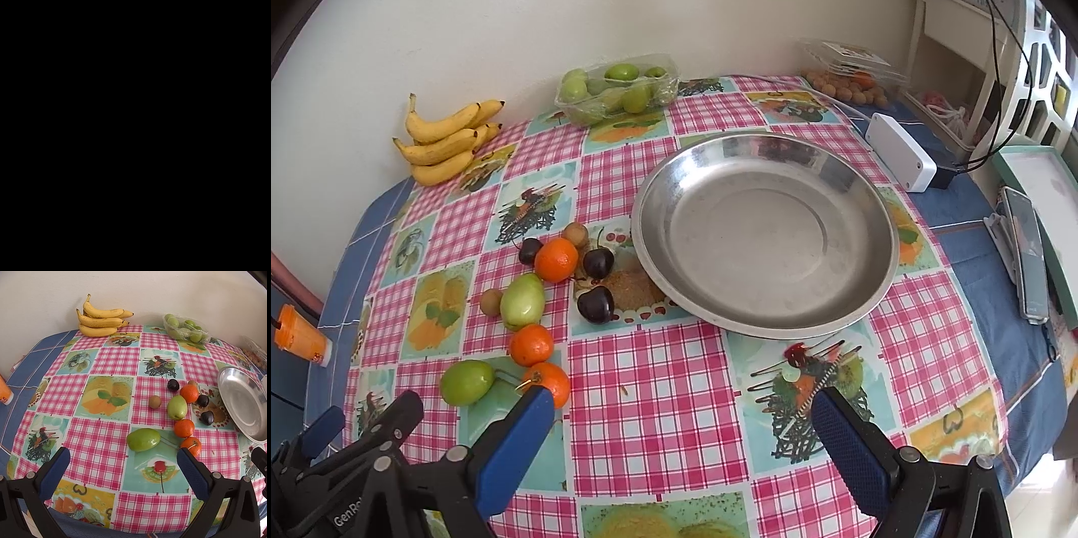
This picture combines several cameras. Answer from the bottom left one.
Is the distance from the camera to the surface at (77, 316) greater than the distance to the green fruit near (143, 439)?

Yep

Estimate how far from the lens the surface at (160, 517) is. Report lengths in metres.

It's about 0.139 metres away.

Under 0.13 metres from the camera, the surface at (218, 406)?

Nope

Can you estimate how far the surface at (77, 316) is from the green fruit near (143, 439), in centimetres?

61.2 centimetres or so.

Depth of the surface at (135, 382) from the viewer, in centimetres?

Around 29.1 centimetres.

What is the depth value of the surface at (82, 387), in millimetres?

Around 291 millimetres.

